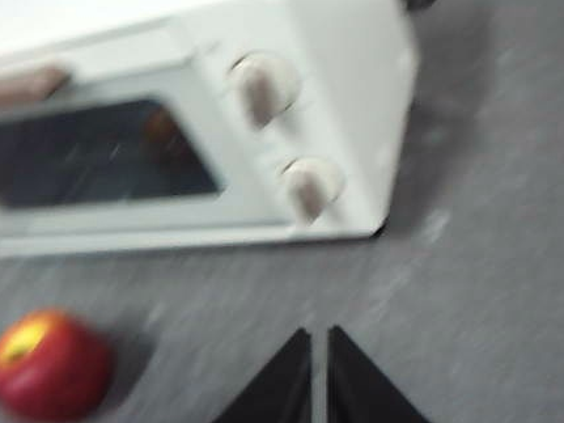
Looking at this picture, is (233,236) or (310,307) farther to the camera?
(233,236)

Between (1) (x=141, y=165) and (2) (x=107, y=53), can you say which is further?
(1) (x=141, y=165)

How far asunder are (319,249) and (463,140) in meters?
0.15

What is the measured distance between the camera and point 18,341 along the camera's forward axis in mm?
385

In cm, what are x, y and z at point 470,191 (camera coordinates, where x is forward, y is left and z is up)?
(42.0, -13.7, 1.4)

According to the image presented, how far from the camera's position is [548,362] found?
0.31 metres

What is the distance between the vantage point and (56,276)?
53.2 centimetres

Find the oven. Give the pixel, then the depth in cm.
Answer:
(169, 142), 38.2 cm

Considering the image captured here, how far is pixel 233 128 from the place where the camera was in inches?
13.85

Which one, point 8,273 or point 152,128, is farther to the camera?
point 8,273

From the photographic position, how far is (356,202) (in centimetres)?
37.1

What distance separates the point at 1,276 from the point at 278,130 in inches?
13.99

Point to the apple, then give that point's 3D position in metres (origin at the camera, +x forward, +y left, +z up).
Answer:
(49, 367), at (0.368, 0.140, -0.094)

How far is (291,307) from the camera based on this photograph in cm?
40.6

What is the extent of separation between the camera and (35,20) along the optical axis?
1.238 feet

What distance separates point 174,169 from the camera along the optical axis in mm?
402

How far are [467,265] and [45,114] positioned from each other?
0.29m

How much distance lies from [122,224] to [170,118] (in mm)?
133

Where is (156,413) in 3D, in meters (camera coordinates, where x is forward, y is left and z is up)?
(0.385, 0.080, -0.129)
